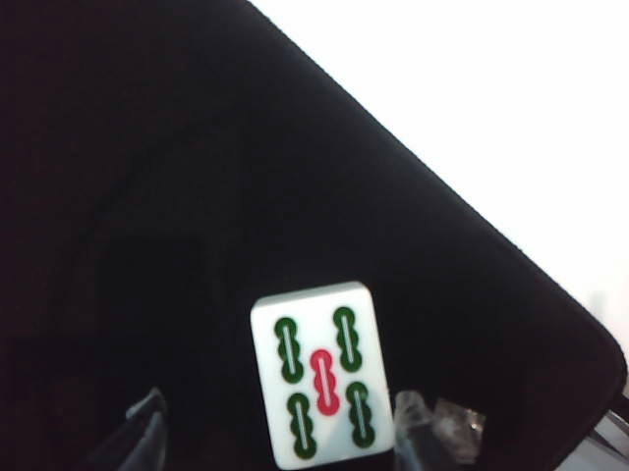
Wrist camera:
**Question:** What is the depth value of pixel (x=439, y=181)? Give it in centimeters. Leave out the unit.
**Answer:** 14

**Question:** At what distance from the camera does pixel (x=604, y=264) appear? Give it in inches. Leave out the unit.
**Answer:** 6

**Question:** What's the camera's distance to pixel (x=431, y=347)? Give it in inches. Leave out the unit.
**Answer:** 5

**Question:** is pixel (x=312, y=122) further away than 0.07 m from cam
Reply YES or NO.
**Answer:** YES.

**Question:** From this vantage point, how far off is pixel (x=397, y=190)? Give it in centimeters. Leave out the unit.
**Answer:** 14

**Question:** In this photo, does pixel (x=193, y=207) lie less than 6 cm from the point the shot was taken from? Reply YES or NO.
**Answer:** NO.

